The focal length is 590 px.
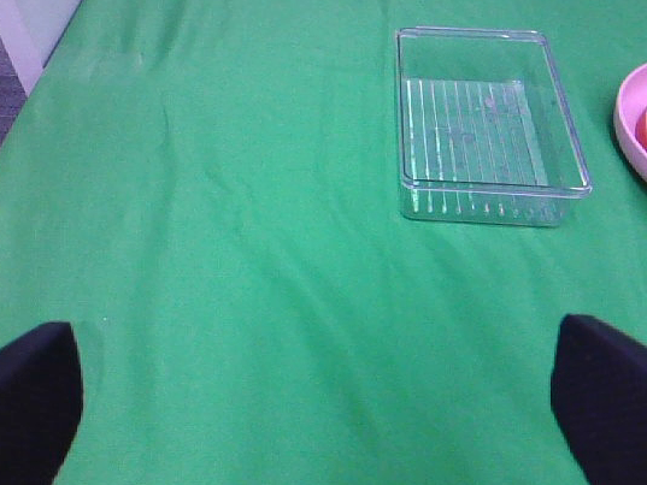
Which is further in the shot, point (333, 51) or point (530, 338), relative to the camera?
point (333, 51)

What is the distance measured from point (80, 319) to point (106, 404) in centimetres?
6.5

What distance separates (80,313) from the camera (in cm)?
40.4

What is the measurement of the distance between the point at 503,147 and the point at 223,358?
0.294 m

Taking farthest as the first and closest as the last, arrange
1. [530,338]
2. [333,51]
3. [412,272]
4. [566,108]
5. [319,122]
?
1. [333,51]
2. [319,122]
3. [566,108]
4. [412,272]
5. [530,338]

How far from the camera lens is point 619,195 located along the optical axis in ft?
1.573

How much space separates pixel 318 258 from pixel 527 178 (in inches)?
7.44

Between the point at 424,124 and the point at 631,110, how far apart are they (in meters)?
0.179

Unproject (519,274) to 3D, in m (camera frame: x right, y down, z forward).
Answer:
(0.141, 0.023, 0.433)

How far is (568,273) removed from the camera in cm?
43.5

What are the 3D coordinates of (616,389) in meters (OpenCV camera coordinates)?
(0.049, 0.024, 0.102)

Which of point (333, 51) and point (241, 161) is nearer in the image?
point (241, 161)

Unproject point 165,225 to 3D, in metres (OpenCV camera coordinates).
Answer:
(-0.119, -0.013, 0.449)

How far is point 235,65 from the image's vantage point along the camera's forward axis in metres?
0.565

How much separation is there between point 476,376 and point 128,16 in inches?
19.38

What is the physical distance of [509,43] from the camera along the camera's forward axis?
53.1cm

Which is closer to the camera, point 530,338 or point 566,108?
point 530,338

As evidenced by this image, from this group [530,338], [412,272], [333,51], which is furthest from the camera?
[333,51]

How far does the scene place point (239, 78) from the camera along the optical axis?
554 mm

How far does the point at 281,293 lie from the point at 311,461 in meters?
0.113

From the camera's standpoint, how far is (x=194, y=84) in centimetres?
54.7

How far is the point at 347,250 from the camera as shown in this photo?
17.33 inches

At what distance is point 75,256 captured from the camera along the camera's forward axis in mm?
430
